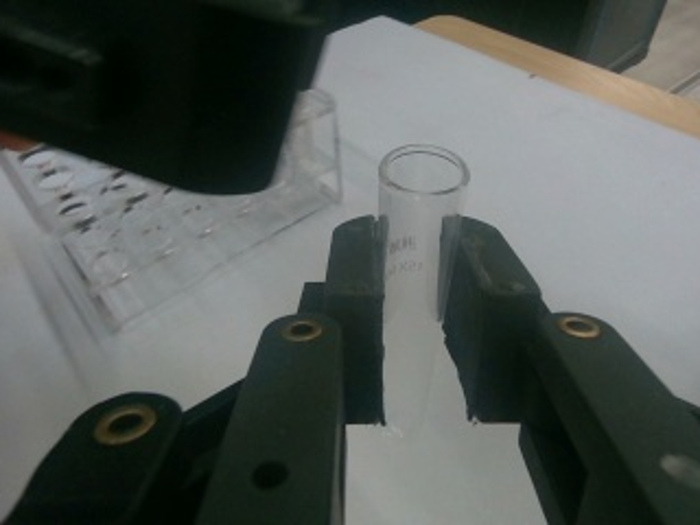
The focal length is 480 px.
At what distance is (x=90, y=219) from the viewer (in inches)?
8.39

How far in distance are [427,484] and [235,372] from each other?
0.333 ft

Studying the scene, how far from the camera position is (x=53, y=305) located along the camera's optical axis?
264mm

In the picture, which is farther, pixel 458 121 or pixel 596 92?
pixel 596 92

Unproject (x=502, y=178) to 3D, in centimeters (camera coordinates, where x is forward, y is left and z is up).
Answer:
(32.2, -10.5, 5.8)

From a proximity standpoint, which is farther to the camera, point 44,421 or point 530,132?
point 530,132

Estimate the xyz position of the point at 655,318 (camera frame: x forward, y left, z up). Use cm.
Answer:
(23.6, -15.8, -2.9)

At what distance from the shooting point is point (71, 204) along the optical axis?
0.712 feet

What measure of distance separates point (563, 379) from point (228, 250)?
0.776 feet

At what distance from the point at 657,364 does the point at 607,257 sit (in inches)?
2.79

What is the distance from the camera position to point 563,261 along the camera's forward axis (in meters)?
0.267

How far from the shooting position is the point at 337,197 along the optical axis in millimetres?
306

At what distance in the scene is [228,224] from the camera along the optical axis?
269mm

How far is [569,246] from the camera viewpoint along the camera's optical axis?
10.81 inches

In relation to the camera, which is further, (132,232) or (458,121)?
(458,121)

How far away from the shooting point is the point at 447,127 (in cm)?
36.8
